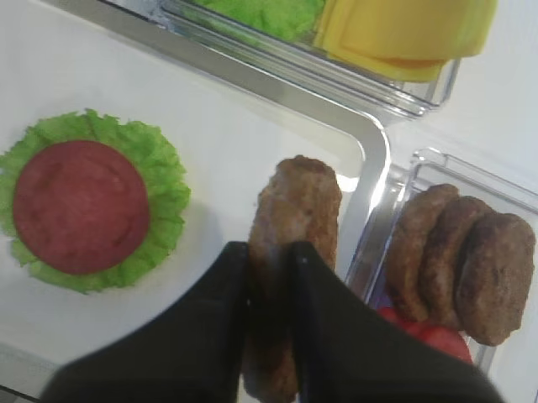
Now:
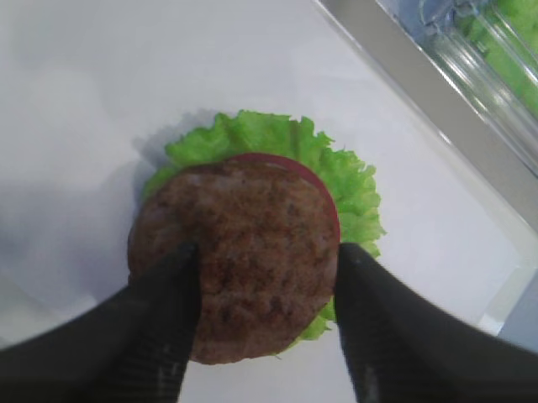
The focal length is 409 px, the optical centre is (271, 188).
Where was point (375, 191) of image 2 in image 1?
[169, 144]
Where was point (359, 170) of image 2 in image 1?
[149, 133]
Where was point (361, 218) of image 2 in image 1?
[168, 167]
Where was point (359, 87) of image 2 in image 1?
[151, 74]
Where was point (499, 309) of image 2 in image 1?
hidden
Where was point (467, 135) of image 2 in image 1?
[246, 79]
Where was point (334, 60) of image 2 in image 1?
[124, 61]
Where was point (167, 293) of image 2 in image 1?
on the gripper
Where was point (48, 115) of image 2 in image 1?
out of view
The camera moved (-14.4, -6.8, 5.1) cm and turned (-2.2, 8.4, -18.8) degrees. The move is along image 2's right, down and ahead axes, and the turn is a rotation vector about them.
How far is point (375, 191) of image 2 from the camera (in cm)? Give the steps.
Same point in image 1: (169, 144)
Lens distortion: small
Without the rotation = (169, 144) rotated by (2.2, -8.4, 18.8) degrees = (126, 84)
Parallax in x = 126 - 375 = -249 px
Pixels from centre = 126 - 271 = -145 px
Depth = (focal length * move right - pixels from centre * move ahead) / parallax = (409 * (-14.4) - (-145) * 5.1) / (-249) = (-5889.6 - (-739.5)) / (-249) = -5150.1 / (-249) = 20.7 cm
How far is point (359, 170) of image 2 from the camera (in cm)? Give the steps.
Same point in image 1: (149, 133)
Lens distortion: small
Without the rotation = (149, 133) rotated by (2.2, -8.4, 18.8) degrees = (109, 65)
Parallax in x = 109 - 359 = -250 px
Pixels from centre = 109 - 271 = -162 px
Depth = (focal length * move right - pixels from centre * move ahead) / parallax = (409 * (-14.4) - (-162) * 5.1) / (-250) = (-5889.6 - (-826.2)) / (-250) = -5063.4 / (-250) = 20.3 cm
